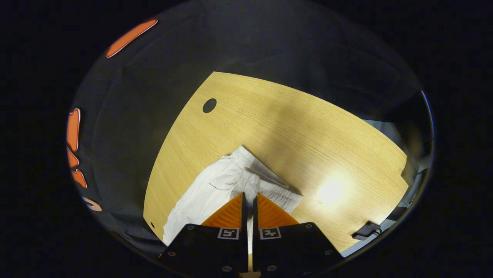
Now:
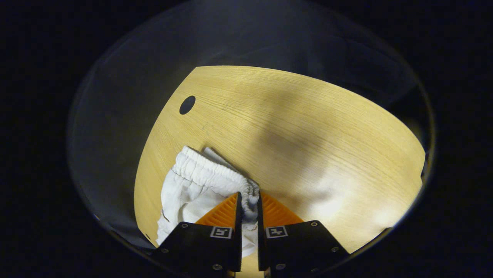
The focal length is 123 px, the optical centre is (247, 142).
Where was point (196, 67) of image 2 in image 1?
[214, 72]
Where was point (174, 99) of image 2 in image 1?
[196, 99]
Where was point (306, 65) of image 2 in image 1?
[309, 72]
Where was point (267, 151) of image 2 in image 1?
[269, 142]
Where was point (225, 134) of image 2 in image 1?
[241, 130]
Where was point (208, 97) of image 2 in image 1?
[227, 101]
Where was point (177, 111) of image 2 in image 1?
[200, 110]
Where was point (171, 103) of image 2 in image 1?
[194, 102]
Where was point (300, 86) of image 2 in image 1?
[296, 98]
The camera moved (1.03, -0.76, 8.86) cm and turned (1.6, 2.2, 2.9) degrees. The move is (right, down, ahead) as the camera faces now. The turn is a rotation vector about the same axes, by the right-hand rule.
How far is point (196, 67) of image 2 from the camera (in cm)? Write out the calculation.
Match in image 1: (214, 72)
Lens distortion: too large to triangulate
Depth by eye ≈ 34.4 cm
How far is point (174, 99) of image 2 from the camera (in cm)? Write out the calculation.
Match in image 1: (196, 99)
Lens distortion: too large to triangulate
Depth by eye ≈ 30.9 cm
